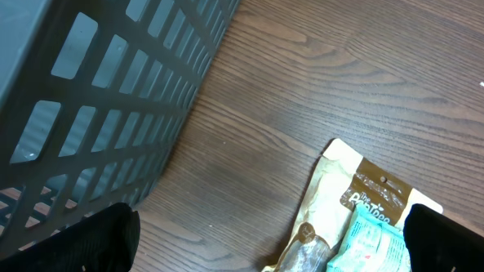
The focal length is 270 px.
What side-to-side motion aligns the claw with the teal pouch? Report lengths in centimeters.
right: 11.7
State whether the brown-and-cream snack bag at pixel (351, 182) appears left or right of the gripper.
right
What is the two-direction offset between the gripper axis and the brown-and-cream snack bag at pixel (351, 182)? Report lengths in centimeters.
right: 10.4, then down: 12.3
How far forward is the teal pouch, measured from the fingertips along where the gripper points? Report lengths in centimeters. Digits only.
12.2
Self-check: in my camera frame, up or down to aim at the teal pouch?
down
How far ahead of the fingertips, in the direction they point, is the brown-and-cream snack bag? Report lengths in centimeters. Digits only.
17.8
